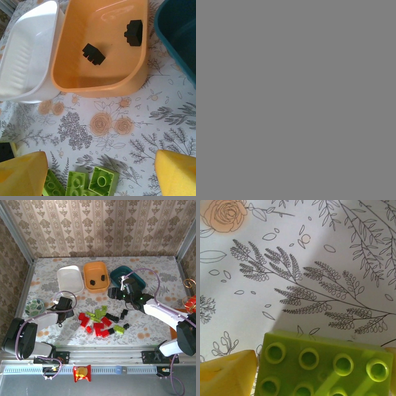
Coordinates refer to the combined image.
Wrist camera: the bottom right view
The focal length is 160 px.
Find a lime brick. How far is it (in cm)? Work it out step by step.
Pixel: (323, 359)
Edge pixels: (260, 363), (392, 363)
Span in the image = 392 - 260 = 132 px
Real span ≈ 6.4 cm
Distance from the camera = focal length × real span / span in the image = 160 × 6.4 / 132 = 7.8 cm
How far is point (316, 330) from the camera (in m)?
0.096
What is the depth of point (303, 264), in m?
0.100
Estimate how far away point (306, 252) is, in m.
0.101
